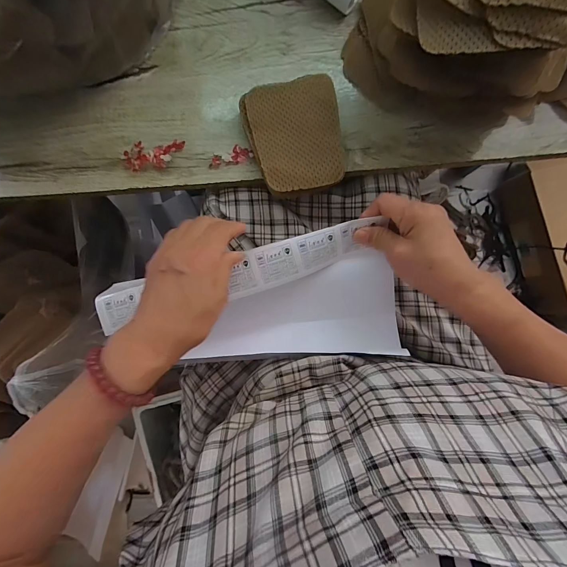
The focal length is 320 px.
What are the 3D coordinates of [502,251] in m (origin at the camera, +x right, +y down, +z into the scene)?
(0.616, -0.090, 0.894)

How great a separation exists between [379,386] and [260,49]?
1.303 ft

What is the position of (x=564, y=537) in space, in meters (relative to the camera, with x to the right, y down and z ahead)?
(0.127, 0.115, 0.143)

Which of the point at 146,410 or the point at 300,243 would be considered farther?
the point at 146,410

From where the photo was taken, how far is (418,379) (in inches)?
9.06

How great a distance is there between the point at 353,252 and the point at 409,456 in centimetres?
21.1

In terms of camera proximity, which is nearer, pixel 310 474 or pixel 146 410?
pixel 310 474

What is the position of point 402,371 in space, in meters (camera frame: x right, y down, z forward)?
(0.092, 0.068, 0.242)

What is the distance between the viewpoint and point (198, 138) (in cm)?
37.6

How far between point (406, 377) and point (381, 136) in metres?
0.278

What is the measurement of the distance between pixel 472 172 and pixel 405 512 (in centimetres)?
99.9

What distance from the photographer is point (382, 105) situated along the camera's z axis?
0.374m

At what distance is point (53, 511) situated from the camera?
24.0 cm

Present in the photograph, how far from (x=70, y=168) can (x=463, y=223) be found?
0.924 m

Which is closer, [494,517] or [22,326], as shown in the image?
[494,517]

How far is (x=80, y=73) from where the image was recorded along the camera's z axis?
339 millimetres

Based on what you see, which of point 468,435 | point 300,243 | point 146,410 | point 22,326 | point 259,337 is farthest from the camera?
point 146,410

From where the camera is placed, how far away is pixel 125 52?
35.9 centimetres

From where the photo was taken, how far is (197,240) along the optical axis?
25.6 cm

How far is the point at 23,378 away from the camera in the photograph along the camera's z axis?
46.2 centimetres

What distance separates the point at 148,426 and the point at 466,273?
74.0 cm

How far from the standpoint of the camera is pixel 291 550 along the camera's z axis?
5.42 inches

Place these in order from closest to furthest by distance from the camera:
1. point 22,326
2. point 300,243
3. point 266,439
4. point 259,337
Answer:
point 266,439 → point 300,243 → point 259,337 → point 22,326
